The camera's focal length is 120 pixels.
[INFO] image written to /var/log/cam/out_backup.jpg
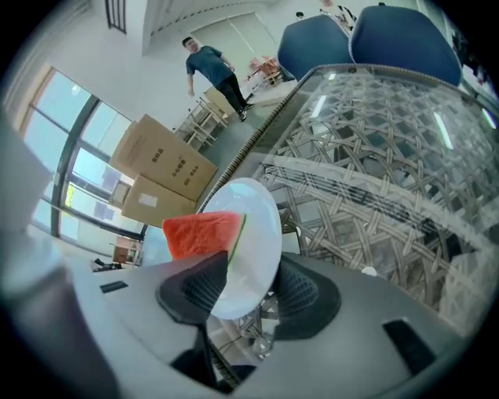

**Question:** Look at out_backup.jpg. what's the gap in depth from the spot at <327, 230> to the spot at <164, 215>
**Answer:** 1040 millimetres

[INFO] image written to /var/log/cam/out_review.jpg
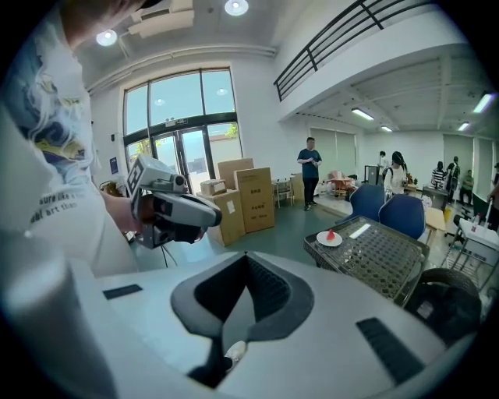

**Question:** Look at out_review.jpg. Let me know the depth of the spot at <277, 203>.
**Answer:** 3012 millimetres

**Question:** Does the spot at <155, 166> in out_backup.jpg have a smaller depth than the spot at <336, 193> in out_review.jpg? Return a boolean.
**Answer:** true

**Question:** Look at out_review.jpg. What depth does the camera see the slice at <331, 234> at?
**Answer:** 606 millimetres

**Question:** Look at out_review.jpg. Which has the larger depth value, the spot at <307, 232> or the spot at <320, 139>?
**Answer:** the spot at <320, 139>

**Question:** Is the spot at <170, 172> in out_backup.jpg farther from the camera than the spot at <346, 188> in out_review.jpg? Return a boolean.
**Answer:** false

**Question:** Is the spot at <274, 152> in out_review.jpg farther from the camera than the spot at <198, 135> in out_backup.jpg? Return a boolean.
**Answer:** true

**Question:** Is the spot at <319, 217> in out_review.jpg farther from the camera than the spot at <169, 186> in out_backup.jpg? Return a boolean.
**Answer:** true

